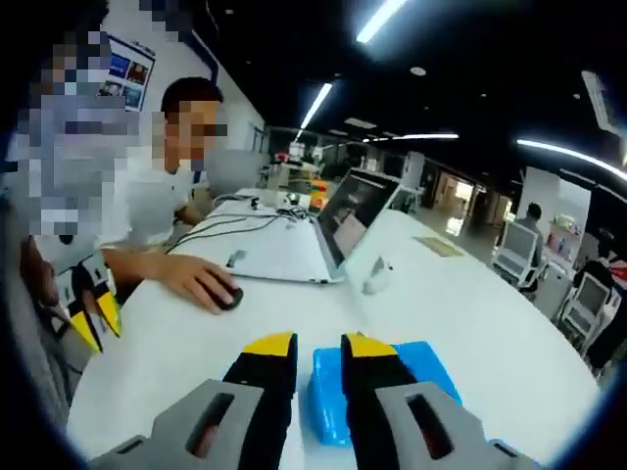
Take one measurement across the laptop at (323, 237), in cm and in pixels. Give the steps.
Real span ~ 31.5 cm
Opposite edges: (259, 277), (395, 194)
Span in the image = sqrt((395 - 259)**2 + (277 - 194)**2) = 159 px
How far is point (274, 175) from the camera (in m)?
1.124
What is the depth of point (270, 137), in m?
5.678
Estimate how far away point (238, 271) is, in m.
0.394
